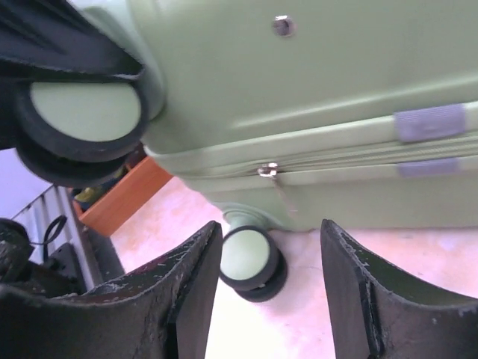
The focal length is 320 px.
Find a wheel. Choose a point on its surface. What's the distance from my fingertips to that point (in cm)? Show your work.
Where the fingertips would meet: at (271, 226), depth ≈ 14.9 cm
Wheel: at (83, 120), depth ≈ 14.7 cm
Ahead = object depth − fingertip depth = 14.7 − 14.9 = -0.2 cm
Right of the fingertips ≈ -8.7 cm
Down from the fingertips ≈ -4.9 cm
Distance = √(ahead² + right² + down²) = √((-0.2)² + (-8.7)² + (-4.9)²) = 10.0 cm
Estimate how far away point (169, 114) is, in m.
0.198
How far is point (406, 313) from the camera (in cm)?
5.3
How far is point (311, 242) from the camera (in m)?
0.309
